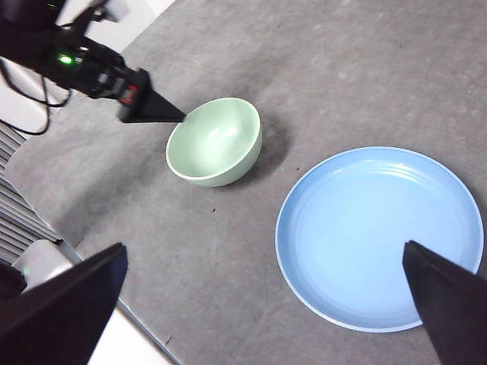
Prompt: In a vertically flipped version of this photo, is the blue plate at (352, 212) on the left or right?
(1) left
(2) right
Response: (2) right

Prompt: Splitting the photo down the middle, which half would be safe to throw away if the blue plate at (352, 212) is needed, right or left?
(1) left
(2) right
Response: (1) left

